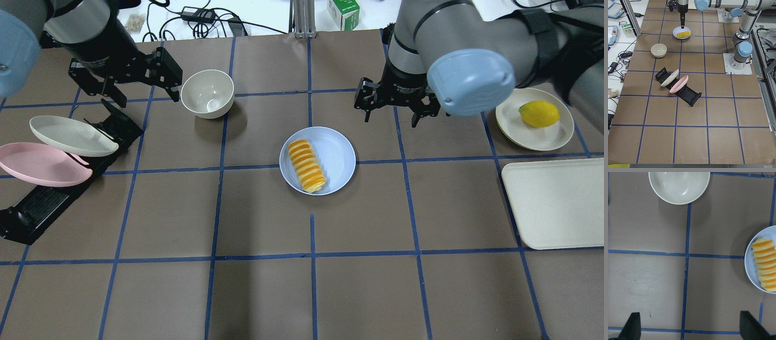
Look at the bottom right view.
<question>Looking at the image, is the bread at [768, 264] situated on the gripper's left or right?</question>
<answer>right</answer>
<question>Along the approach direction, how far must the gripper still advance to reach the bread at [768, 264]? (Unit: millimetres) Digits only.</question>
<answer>292</answer>
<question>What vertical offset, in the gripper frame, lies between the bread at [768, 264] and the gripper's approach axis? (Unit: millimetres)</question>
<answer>3 up</answer>
